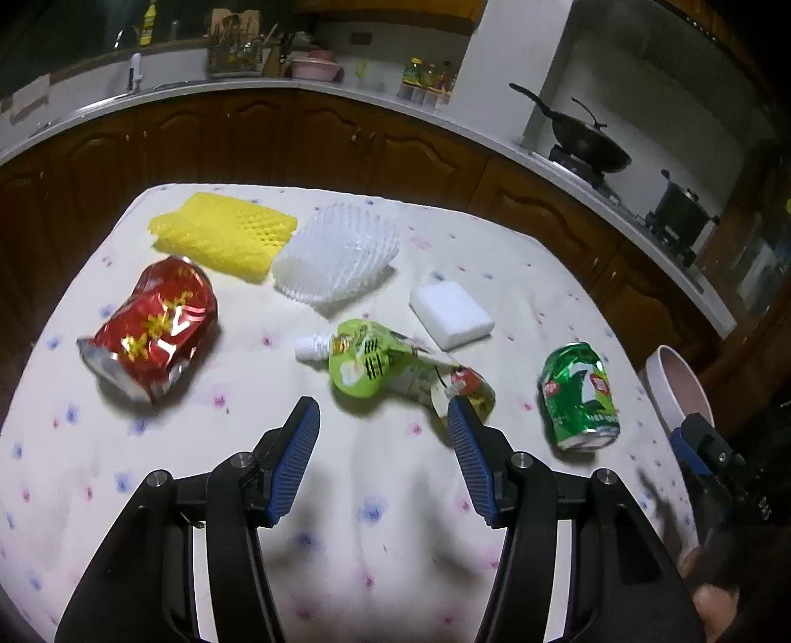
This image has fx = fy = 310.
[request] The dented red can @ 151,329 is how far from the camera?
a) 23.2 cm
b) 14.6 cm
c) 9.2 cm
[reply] b
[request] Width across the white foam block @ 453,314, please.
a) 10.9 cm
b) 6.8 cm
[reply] b
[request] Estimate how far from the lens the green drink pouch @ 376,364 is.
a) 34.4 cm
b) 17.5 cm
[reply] b
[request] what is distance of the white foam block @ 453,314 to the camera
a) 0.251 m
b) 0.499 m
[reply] a
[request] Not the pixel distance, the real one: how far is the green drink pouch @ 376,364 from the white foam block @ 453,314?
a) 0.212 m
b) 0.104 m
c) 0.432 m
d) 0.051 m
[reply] b
